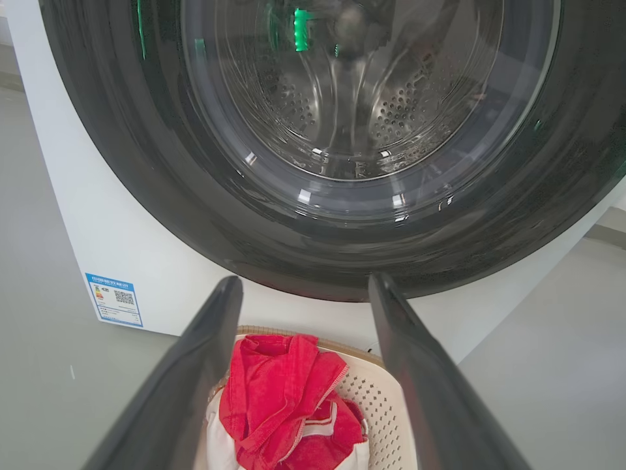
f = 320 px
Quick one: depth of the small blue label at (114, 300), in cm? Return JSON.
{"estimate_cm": 45.7}
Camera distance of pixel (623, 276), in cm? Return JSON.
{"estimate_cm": 110.0}
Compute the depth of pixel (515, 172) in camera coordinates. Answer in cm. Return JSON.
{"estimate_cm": 30.9}
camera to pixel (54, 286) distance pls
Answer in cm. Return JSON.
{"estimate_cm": 52.0}
